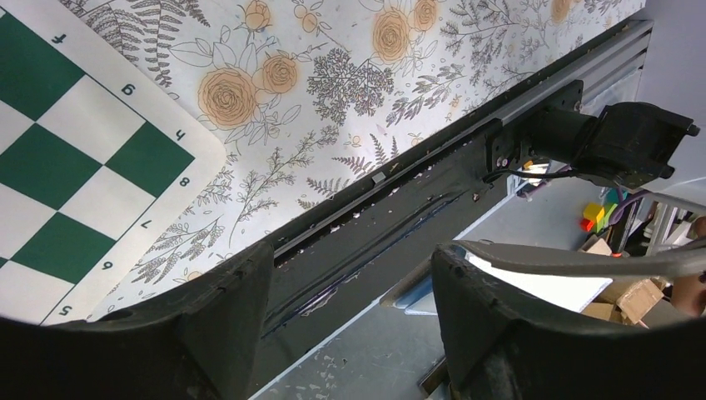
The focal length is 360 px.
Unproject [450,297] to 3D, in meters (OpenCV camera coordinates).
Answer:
(0.031, 0.030, 0.115)

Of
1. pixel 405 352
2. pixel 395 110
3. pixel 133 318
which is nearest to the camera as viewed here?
pixel 133 318

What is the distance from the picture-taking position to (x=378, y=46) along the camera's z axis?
0.973 feet

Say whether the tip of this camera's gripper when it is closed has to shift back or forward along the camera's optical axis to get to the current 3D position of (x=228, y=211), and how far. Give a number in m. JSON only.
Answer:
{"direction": "forward", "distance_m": 0.124}

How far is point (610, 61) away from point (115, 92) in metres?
0.65

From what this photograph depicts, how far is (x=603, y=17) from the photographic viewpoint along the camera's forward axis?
19.03 inches

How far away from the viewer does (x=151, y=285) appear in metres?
0.26

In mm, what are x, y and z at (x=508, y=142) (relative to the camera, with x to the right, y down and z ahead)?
(191, -77, 444)

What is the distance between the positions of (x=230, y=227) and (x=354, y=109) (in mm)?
141

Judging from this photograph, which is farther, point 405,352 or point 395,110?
point 405,352

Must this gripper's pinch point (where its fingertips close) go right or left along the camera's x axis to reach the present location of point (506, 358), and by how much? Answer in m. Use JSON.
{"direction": "right", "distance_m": 0.034}

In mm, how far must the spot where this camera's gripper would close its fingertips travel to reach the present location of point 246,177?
152

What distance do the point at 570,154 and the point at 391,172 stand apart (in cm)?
22.8

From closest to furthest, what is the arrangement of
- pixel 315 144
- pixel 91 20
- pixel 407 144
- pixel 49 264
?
pixel 91 20 < pixel 49 264 < pixel 315 144 < pixel 407 144

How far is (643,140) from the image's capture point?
0.36 meters

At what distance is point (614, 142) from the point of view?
1.215 ft

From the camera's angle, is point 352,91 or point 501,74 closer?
point 352,91

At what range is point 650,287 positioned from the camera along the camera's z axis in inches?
104.14

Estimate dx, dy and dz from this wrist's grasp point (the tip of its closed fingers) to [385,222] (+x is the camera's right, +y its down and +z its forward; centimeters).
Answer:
(3.5, 0.1, 23.1)

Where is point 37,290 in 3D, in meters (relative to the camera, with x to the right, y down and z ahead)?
(-0.195, 0.053, 0.218)

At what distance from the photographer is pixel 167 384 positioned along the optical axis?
66 mm

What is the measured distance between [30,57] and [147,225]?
111mm

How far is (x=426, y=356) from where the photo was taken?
21.26 inches

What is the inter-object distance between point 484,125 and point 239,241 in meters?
0.31

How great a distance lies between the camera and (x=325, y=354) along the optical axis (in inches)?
15.74

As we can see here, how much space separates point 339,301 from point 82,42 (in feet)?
0.97

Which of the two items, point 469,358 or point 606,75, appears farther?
point 606,75
